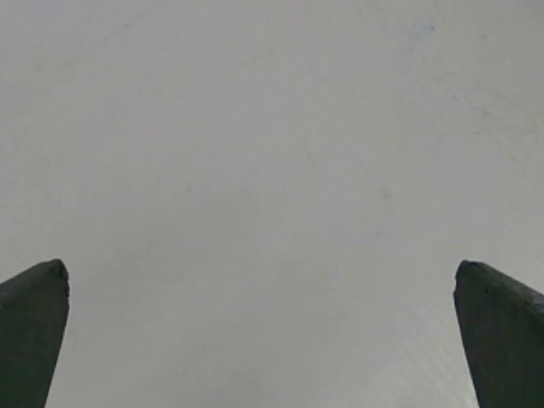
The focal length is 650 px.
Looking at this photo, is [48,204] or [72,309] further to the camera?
[48,204]

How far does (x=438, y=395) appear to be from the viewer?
13.14 inches

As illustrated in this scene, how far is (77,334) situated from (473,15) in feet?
1.027

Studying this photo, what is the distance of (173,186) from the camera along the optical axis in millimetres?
408

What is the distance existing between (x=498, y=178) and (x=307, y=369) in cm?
15.1

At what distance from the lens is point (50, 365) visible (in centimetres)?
13.8

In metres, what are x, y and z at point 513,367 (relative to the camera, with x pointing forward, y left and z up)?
(0.115, -0.043, -0.029)

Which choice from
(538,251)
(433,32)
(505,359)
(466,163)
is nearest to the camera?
(505,359)

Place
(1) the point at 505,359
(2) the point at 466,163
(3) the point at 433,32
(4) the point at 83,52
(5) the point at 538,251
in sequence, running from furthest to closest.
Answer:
(4) the point at 83,52, (3) the point at 433,32, (2) the point at 466,163, (5) the point at 538,251, (1) the point at 505,359

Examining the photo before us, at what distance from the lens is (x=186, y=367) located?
36.5cm

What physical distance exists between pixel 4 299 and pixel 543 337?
0.092 m

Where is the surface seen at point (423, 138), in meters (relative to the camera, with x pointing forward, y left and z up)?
(0.387, -0.090, 0.039)

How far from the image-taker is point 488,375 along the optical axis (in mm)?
128

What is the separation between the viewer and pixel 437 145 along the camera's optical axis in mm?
384

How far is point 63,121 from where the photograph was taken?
1.453ft

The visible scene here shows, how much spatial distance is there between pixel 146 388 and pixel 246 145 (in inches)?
6.17

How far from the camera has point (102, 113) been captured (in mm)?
439

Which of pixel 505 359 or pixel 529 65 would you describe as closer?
pixel 505 359

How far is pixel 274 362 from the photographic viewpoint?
35.6cm

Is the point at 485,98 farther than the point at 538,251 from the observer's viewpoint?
Yes

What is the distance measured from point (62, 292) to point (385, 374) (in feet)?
0.766

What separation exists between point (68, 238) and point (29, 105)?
0.109 meters

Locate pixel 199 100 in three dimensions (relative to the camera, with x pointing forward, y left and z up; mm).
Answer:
(428, 47, 68)
